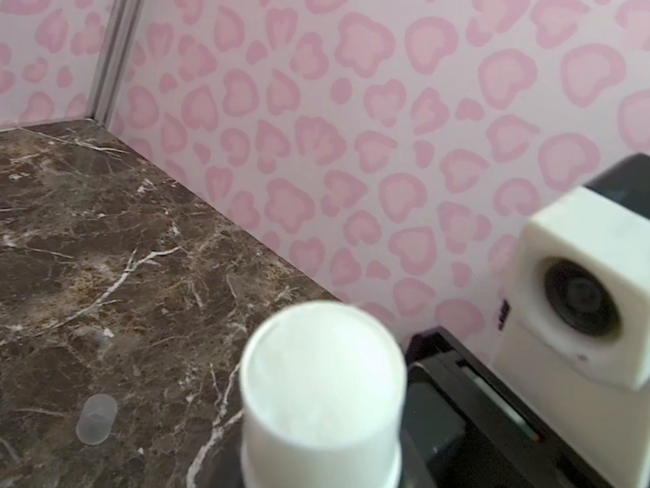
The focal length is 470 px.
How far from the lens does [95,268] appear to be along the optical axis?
51.9cm

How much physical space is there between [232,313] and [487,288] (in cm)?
36.8

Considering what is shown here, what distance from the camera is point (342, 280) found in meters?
0.766

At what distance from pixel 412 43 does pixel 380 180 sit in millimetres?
188

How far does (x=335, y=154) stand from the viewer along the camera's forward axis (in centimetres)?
71.0

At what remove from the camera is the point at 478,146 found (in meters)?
0.641

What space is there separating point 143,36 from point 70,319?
0.497m

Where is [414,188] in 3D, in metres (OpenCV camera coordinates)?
(0.131, -0.080, 0.686)

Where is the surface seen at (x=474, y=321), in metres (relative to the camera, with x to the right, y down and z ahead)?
(0.220, 0.102, 0.716)

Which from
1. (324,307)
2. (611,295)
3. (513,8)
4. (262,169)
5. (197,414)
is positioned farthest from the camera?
(262,169)

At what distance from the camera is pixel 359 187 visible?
0.712 m

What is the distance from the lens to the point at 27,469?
346mm

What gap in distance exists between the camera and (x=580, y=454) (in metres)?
0.145

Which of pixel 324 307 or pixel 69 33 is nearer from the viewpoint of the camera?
pixel 324 307

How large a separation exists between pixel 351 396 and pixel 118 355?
440mm

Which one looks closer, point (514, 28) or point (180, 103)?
point (514, 28)

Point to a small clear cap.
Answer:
(96, 420)

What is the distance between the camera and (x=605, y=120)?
58.3 cm
